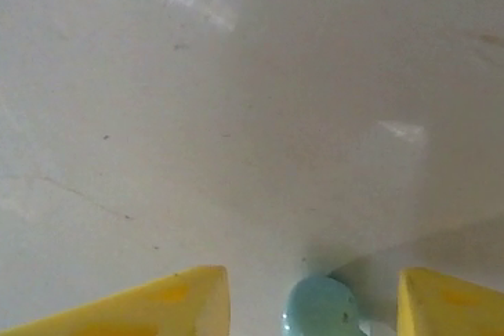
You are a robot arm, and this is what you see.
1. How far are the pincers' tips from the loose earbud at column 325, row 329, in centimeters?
About 1.2 centimeters.
